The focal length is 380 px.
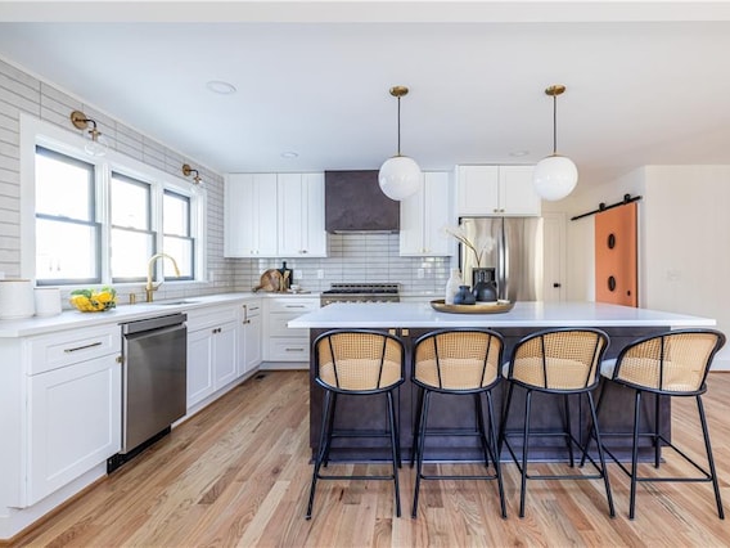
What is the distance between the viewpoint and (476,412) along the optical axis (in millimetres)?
2230

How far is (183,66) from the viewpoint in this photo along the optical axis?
2272 millimetres

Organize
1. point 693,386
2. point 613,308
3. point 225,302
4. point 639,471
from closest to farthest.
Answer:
point 693,386 < point 639,471 < point 613,308 < point 225,302

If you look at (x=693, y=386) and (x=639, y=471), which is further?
(x=639, y=471)

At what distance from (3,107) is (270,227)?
268 cm

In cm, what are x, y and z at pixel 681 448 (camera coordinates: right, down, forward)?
(208, 114, 238)

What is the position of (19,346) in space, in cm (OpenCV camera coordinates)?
(-152, 32, 175)

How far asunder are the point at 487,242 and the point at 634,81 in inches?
53.3

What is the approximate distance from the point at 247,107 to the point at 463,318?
2.16 meters

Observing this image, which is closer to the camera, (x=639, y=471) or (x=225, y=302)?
(x=639, y=471)

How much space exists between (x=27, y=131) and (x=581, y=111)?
3637mm

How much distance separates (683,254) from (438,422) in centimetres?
393

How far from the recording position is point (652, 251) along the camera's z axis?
420 cm

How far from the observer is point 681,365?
1747mm

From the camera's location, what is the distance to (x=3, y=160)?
2.18 m

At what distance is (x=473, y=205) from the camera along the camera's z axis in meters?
4.16

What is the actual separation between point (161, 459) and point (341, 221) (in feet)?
9.42

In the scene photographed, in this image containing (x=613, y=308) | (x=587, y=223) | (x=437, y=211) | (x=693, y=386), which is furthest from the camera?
(x=587, y=223)

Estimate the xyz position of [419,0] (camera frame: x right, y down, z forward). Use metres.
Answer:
(0.22, -1.08, 1.48)

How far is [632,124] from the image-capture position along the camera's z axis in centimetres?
297

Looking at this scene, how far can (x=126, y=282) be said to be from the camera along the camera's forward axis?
3188 mm

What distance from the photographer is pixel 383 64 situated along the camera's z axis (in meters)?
2.18

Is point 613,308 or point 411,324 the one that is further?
point 613,308
